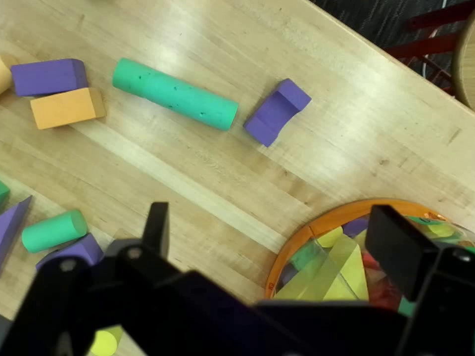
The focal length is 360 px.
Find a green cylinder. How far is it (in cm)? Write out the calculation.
Position in the image: (137, 79)
Opposite edges: (115, 70), (233, 118)
Size in pixels = √((233 - 115)² + (118 - 70)²) = 127 px
Real size ≈ 15.5 cm
Depth = focal length × real size / size in pixels = 360 × 15.5 / 127 = 43.9 cm
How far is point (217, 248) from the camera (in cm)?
50.2
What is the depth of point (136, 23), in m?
0.455
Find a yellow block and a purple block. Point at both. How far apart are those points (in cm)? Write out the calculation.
Yellow block: at (67, 108), depth ≈ 44.8 cm
Purple block: at (51, 77), depth ≈ 44.2 cm
Gap across the image ≈ 4.0 cm
Depth gap = 44.8 - 44.2 = 0.6 cm
Total distance = √(gap across the image² + depth gap²) = √(4.0² + 0.6²) = 4.0 cm
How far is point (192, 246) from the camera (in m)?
0.503
